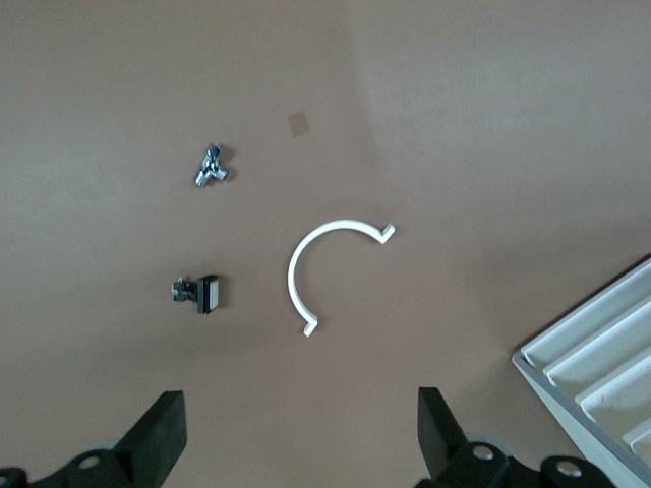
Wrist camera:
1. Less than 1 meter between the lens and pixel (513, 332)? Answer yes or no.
yes
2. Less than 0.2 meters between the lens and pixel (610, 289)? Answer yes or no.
no
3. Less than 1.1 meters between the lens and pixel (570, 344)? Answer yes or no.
yes
